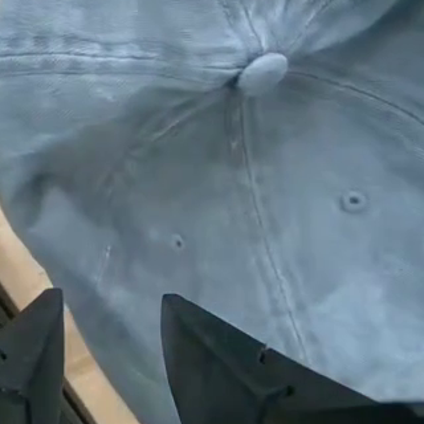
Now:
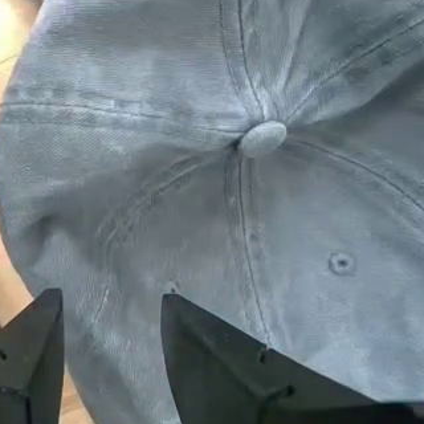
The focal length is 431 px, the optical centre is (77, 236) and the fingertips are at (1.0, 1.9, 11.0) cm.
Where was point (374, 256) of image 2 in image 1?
[387, 190]
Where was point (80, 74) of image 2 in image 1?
[61, 19]
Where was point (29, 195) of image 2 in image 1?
[19, 153]
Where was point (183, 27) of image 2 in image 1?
out of view
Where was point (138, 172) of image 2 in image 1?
[132, 120]
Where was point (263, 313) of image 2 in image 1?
[273, 259]
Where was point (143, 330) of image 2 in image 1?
[149, 286]
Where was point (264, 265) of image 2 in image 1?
[272, 209]
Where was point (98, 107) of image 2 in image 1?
[83, 53]
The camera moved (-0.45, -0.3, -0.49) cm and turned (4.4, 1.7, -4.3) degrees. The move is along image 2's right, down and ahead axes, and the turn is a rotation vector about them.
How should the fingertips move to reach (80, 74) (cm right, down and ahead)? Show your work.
In image 1: (61, 19)
Lens distortion: small
Without the rotation = (61, 19) rotated by (-4.4, -1.7, 4.3) degrees = (64, 58)
Shift in x = 64 - 80 = -16 px
Pixels from centre = 64 - 77 = -13 px
Depth = (focal length * move right - pixels from centre * move ahead) / shift = (431 * (-0.45) - (-13) * (-0.49)) / (-16) = (-193.95 - 6.37) / (-16) = -200.32 / (-16) = 12.5 cm
Right of the camera = (x - centre x) * depth / focal length = (80 - 77) * 12.5 / 431 = 0.1 cm
Down from the camera = (y - centre y) * depth / focal length = (74 - 236) * 12.5 / 431 = -4.7 cm
From the fingertips = (right, down, depth) - fingertips = (0.1, -4.7, 12.5) - (1.0, 1.9, 11.0) = (-0.9, -6.6, 1.5) cm
Would closing now pinch that exact spot? no
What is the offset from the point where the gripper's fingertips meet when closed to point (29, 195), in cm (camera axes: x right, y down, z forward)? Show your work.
In image 1: (19, 153)
Lens distortion: small
Without the rotation = (19, 153) rotated by (-4.4, -1.7, 4.3) degrees = (12, 182)
Shift in x = 12 - 29 = -17 px
Pixels from centre = 12 - 77 = -65 px
Depth = (focal length * move right - pixels from centre * move ahead) / shift = (431 * (-0.45) - (-65) * (-0.49)) / (-17) = (-193.95 - 31.85) / (-17) = -225.8 / (-17) = 13.3 cm
Right of the camera = (x - centre x) * depth / focal length = (29 - 77) * 13.3 / 431 = -1.5 cm
Down from the camera = (y - centre y) * depth / focal length = (195 - 236) * 13.3 / 431 = -1.3 cm
From the fingertips = (right, down, depth) - fingertips = (-1.5, -1.3, 13.3) - (1.0, 1.9, 11.0) = (-2.5, -3.2, 2.3) cm
Would closing now pinch that exact spot? no
